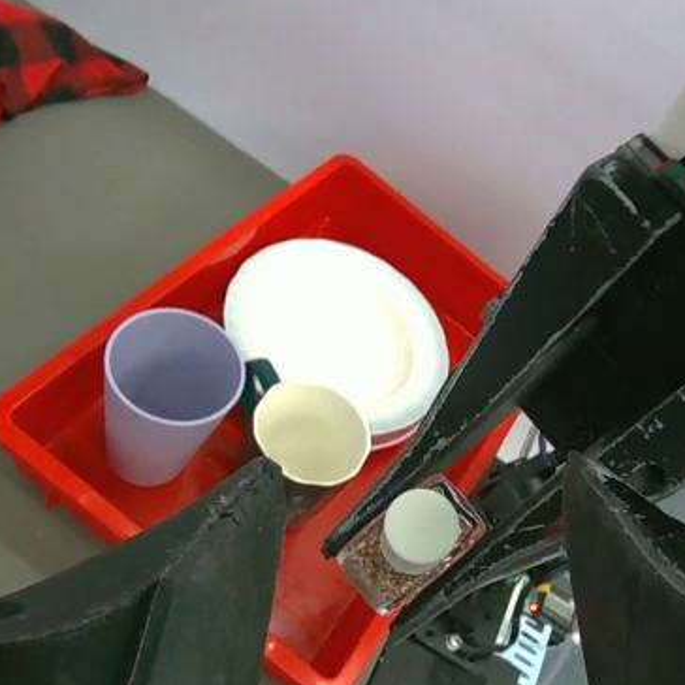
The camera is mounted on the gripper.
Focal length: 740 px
> If the cream cup @ x=307, y=435 drifted to the left in the image, would it gain clearance from the lilac cup @ x=174, y=388?
no
> Were the lilac cup @ x=174, y=388 dragged directly away from the gripper, would it drift right or left in this view?
left
> To grab the cream cup @ x=307, y=435, should the gripper head left or right in the camera's view?
left
